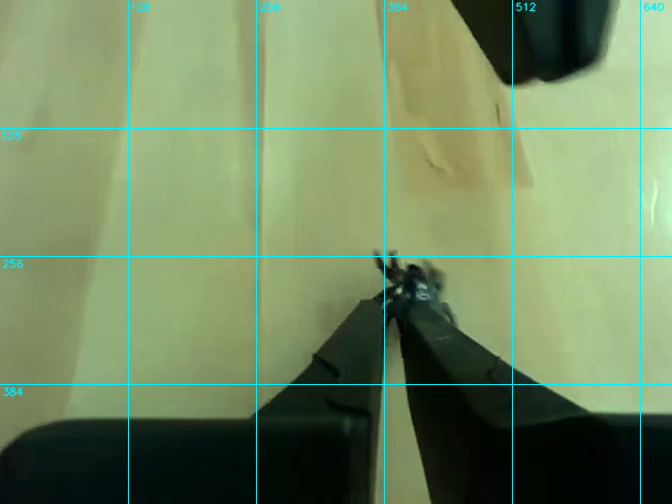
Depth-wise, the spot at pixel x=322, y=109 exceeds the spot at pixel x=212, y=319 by 35 millimetres.
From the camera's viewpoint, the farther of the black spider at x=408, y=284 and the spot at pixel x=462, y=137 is the spot at pixel x=462, y=137.
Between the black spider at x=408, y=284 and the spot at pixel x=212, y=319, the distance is 53 millimetres.
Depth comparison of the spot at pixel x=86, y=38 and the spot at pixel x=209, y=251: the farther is the spot at pixel x=86, y=38.
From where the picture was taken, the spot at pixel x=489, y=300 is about 127 millimetres away.
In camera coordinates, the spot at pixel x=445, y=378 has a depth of 72 millimetres.
